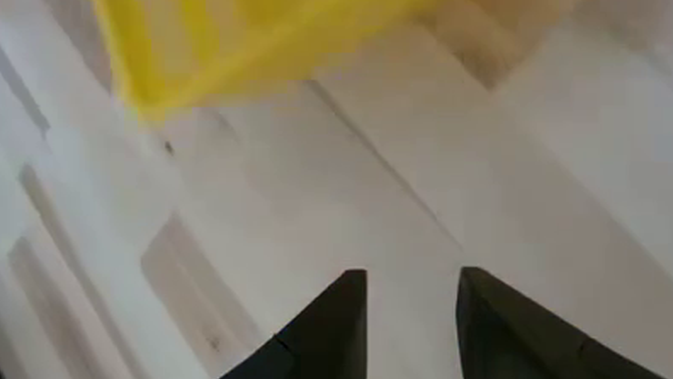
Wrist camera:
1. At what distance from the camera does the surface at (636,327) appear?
16.6 cm
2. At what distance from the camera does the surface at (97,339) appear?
29.9 cm
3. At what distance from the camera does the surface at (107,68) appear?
29.4 cm
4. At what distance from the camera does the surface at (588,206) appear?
17.3 cm
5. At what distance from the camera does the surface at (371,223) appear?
21.4 cm
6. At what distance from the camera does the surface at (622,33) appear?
16.8 cm
